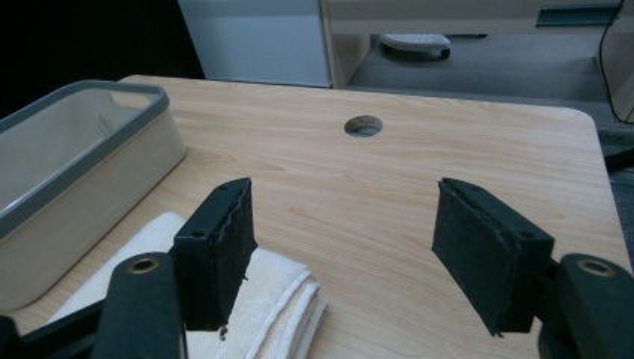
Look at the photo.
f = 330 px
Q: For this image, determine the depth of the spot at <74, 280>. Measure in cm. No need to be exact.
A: The spot at <74, 280> sits about 31 centimetres away.
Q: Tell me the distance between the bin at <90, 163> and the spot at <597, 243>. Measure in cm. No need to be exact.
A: That's roughly 44 centimetres.
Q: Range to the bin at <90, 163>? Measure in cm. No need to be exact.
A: It's roughly 31 centimetres from the lens.
